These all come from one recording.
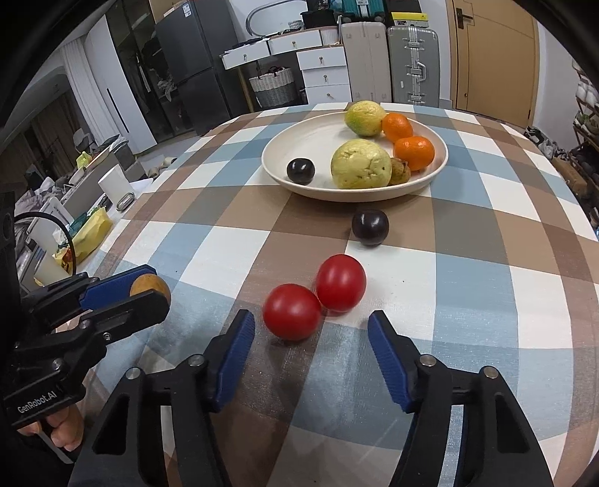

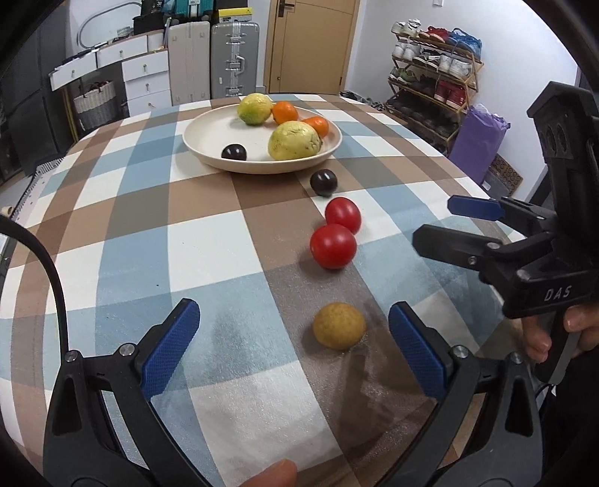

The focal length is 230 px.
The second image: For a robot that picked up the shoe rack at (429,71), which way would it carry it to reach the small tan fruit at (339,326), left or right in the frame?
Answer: left
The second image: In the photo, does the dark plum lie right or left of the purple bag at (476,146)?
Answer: left
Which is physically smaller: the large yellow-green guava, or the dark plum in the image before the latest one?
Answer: the dark plum
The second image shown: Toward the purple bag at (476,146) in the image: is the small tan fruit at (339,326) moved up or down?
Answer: up
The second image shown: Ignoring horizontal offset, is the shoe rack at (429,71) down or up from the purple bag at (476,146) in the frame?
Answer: up
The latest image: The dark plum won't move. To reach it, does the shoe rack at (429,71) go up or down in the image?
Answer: down
